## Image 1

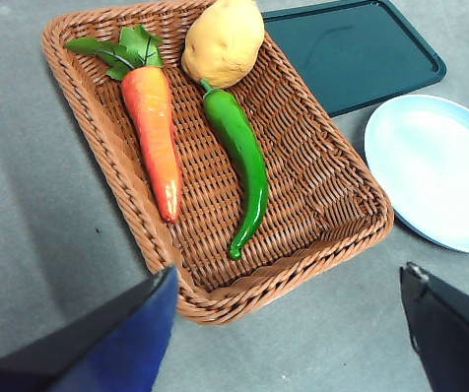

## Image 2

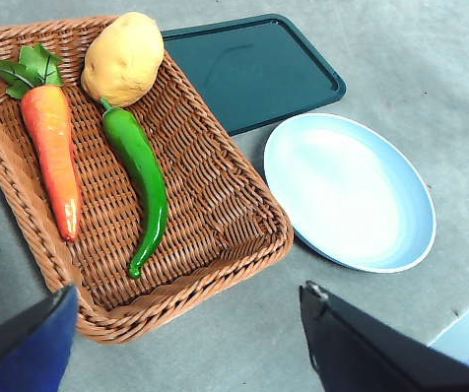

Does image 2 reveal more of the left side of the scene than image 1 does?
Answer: no
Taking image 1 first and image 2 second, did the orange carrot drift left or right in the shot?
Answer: left
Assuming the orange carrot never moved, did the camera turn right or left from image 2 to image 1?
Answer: left
